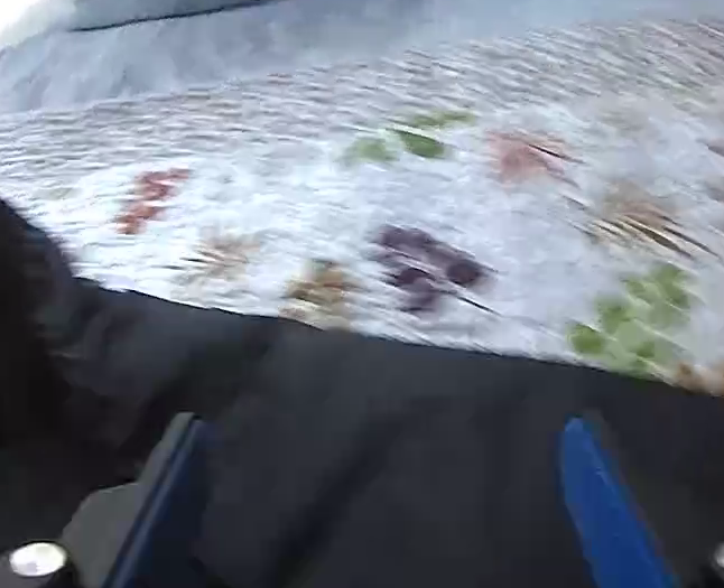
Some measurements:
Guess how far the point at (517, 333) is from the lens. (in centimeters) A rough figure will do.

It's roughly 33 centimetres from the lens.

Who's closer to the camera, the point at (490, 283) or the point at (267, 77)?

The point at (490, 283) is in front.

Need to know how much deeper the point at (548, 50) is than the point at (612, 120). (in centimeters) A rough figure will do.

Close to 11 centimetres.

